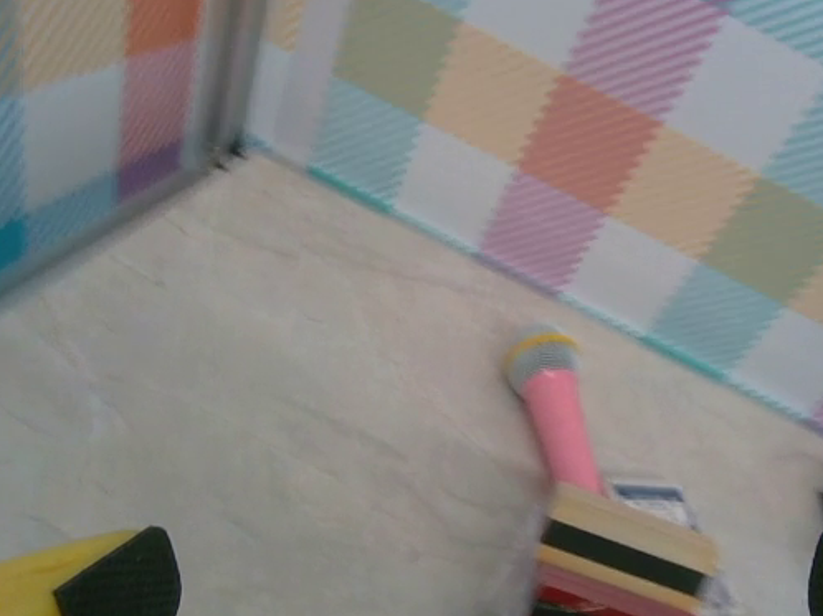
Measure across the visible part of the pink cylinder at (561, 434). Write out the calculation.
True span ≈ 2.9 cm
Edge pixels: (540, 440), (585, 429)
Span in pixels = √((585 - 540)² + (440 - 429)²) = 46 px
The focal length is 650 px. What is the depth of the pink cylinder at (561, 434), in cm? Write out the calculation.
Depth = focal length · true span / span in pixels = 650 · 2.9 / 46 = 41.0 cm
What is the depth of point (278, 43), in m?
0.535
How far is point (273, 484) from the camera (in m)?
0.335
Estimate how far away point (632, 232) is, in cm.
55.3
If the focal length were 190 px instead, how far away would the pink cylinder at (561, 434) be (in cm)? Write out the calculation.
Depth = focal length · true span / span in pixels = 190 · 2.9 / 46 = 12.0 cm
